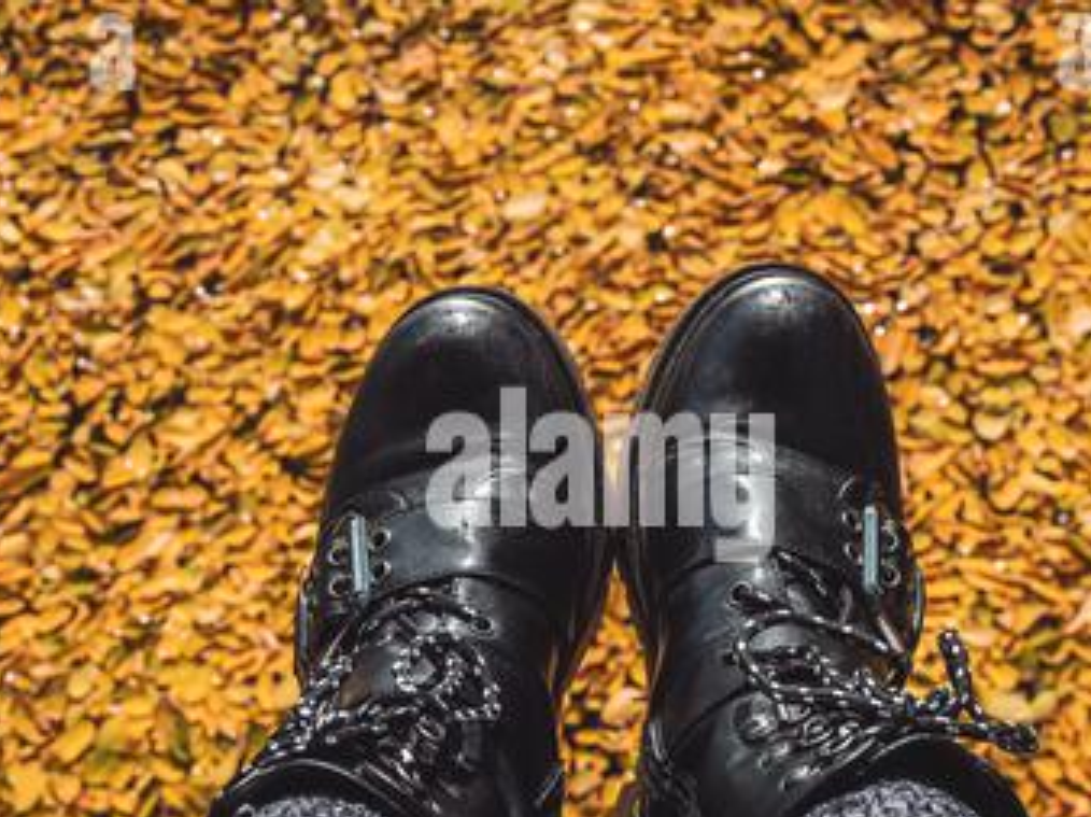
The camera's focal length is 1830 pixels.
**What's the depth to the black shoelace at (860, 692)?**
about 62.8 cm

**What is the Euclidean distance between the black leather boot at (773, 621) and the black shoelace at (860, 692)?**
about 6.7 cm

